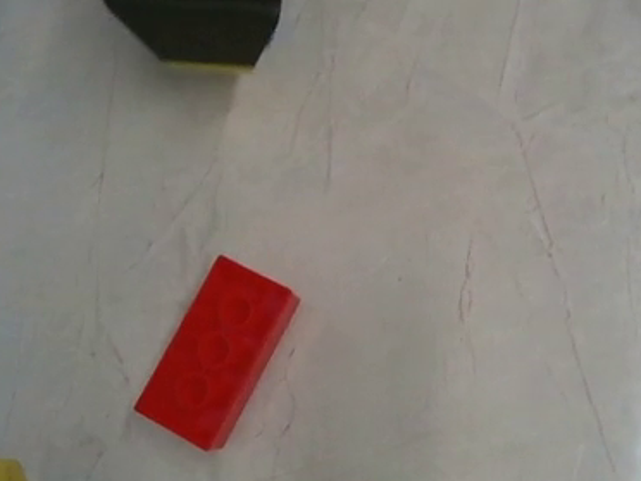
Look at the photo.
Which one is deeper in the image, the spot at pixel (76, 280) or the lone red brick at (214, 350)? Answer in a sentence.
Of the lone red brick at (214, 350) and the spot at pixel (76, 280), the one sitting further away is the spot at pixel (76, 280).
